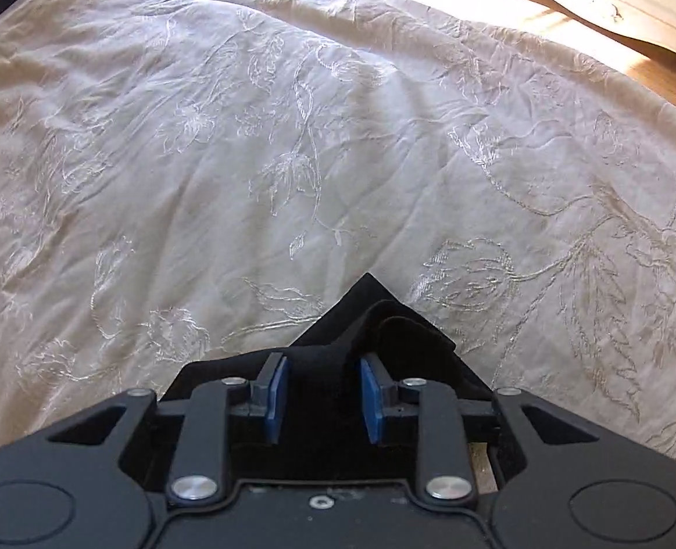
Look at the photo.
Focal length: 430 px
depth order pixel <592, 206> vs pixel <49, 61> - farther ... Pixel <49, 61>.
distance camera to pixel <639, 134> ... 229mm.
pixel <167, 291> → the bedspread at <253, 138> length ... 126mm.
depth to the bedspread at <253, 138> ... 295mm.
